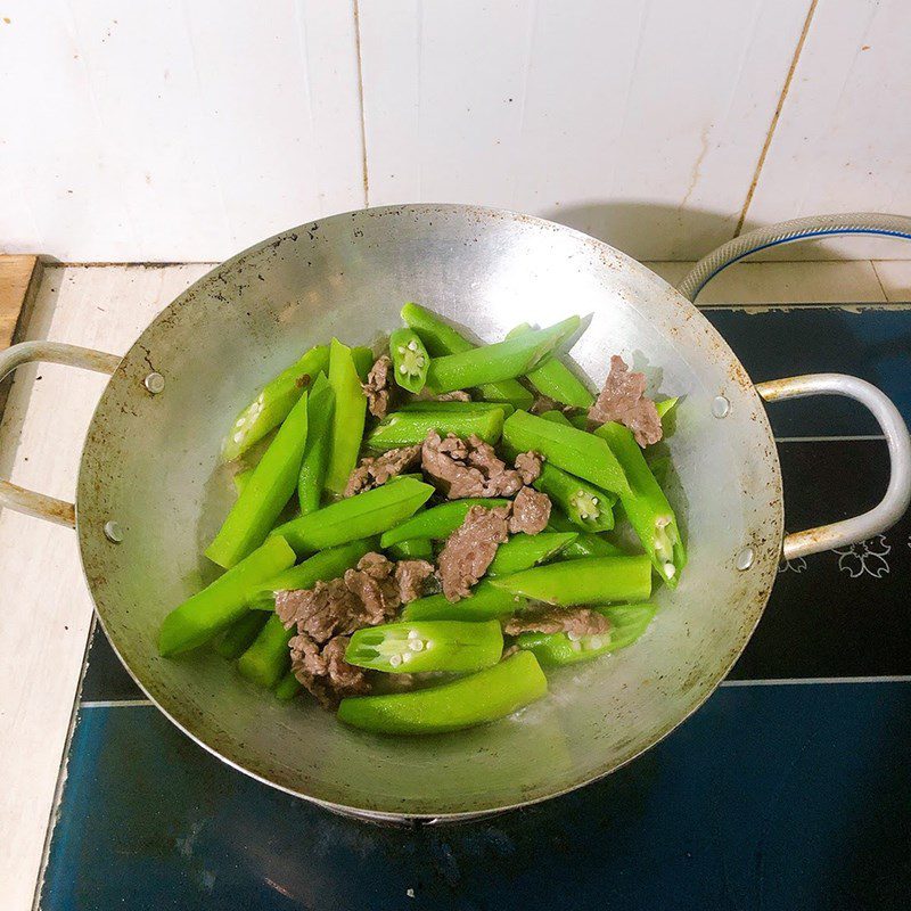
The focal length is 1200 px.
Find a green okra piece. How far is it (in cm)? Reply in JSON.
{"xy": [452, 699], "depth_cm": 49.2}
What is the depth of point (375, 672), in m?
0.515
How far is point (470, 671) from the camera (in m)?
0.506
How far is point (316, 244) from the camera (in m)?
0.565
